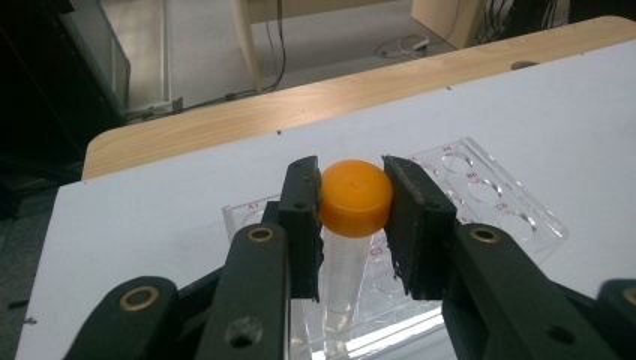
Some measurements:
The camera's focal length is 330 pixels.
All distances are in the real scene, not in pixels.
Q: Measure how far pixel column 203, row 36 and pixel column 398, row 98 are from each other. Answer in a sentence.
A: The segment joining pixel column 203, row 36 and pixel column 398, row 98 has a length of 204.4 centimetres.
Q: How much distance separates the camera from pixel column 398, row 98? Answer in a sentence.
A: From the look of it, pixel column 398, row 98 is 39.2 centimetres from the camera.
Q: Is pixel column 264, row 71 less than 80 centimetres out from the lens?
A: no
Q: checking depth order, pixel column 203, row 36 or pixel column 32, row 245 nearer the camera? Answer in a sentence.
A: Checking pixel column 203, row 36 against pixel column 32, row 245, the one with less depth is pixel column 32, row 245.
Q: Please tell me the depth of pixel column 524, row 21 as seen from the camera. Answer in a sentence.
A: Seen from the camera, pixel column 524, row 21 lies at a depth of 130.7 centimetres.
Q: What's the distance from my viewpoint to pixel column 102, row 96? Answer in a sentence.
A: From where the picture was taken, pixel column 102, row 96 is about 117.9 centimetres away.
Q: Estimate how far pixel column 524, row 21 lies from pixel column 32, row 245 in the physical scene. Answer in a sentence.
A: The actual distance between pixel column 32, row 245 and pixel column 524, row 21 is close to 197.5 centimetres.
